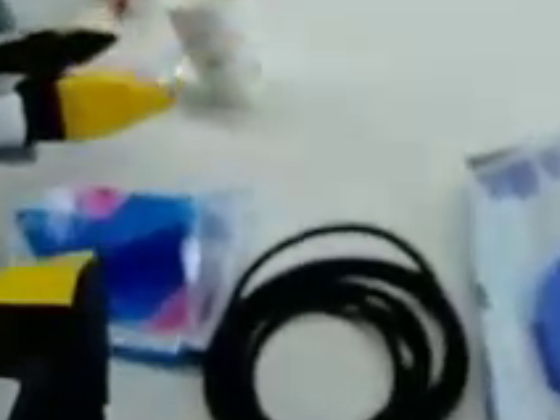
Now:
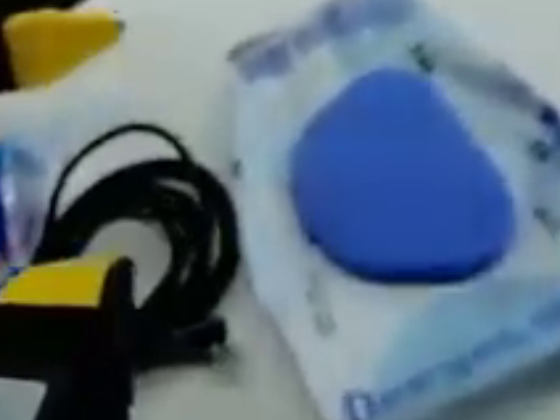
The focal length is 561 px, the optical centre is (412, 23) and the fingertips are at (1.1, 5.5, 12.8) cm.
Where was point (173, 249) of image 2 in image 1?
[394, 370]
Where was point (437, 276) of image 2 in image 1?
out of view
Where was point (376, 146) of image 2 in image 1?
out of view
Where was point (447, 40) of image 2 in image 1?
out of view
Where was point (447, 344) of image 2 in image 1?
out of view
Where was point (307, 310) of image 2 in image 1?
out of view
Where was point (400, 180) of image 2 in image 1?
out of view
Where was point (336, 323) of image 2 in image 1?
out of view
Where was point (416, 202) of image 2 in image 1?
out of view
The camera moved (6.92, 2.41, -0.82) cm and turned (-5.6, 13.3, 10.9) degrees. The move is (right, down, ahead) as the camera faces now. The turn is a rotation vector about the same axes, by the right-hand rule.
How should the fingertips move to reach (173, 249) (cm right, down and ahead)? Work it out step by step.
Same point in image 1: (394, 370)
Lens distortion: too large to triangulate
Depth by eye: about 19.6 cm
Right of the camera: about -9.6 cm
Down from the camera: about 9.0 cm
Offset = (right, down, depth) - fingertips = (-9.6, 9.0, 19.6) - (1.1, 5.5, 12.8) = (-10.7, 3.5, 6.8) cm
If I closed now, would that point be between the fingertips? no
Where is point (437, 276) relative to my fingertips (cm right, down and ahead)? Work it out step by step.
Same point in image 1: out of view, so can't triangulate
Depth by eye: about 17.1 cm
Right of the camera: about 0.8 cm
Down from the camera: about 8.3 cm
Offset = (right, down, depth) - fingertips = (0.8, 8.3, 17.1) - (1.1, 5.5, 12.8) = (-0.3, 2.8, 4.3) cm
If I closed now, would that point be between the fingertips? no
